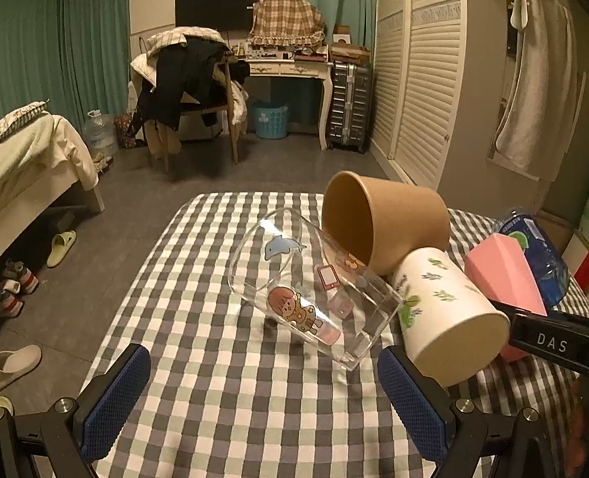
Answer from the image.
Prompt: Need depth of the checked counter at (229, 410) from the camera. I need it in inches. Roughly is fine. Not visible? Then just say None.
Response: Around 5 inches.

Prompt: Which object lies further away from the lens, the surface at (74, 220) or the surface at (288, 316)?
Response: The surface at (74, 220).

